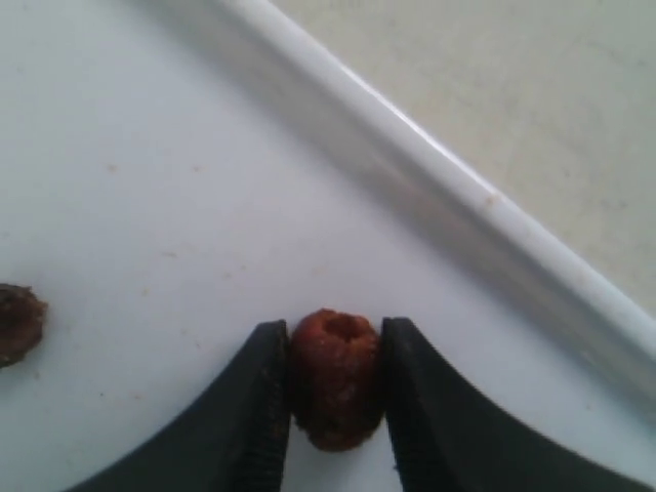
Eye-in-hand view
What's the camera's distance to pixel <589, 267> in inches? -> 4.7
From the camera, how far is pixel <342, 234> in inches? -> 4.9
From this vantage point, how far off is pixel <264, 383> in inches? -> 3.5
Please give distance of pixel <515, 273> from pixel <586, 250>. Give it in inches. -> 0.7
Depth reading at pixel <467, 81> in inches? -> 4.6
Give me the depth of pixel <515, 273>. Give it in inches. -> 4.7
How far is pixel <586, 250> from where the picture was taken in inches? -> 4.7
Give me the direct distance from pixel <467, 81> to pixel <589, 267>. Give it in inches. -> 2.0
